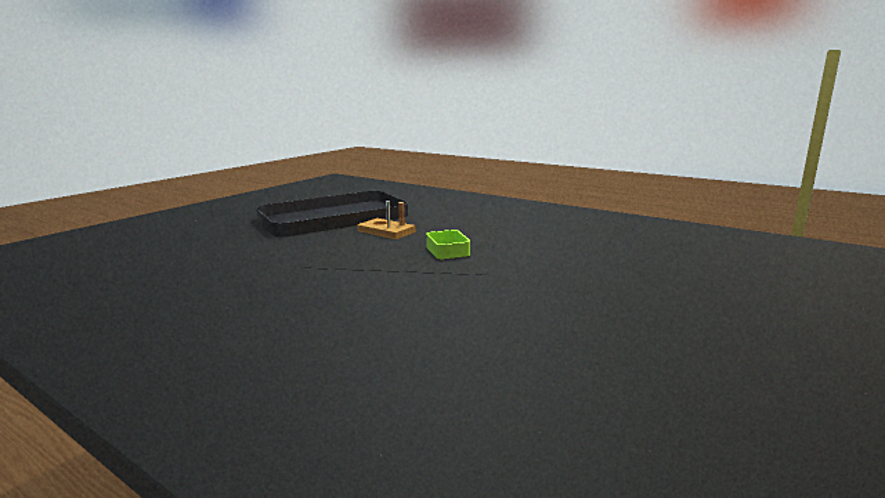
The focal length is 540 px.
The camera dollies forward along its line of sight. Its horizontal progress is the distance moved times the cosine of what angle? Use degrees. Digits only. 18
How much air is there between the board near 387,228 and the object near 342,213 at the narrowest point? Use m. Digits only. 0.016
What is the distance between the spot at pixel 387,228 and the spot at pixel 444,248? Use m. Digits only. 0.151
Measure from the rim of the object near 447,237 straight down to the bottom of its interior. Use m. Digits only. 0.019
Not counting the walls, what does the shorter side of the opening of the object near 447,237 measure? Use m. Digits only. 0.048
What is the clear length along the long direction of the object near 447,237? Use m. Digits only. 0.063
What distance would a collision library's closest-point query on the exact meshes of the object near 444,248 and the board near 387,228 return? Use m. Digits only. 0.064
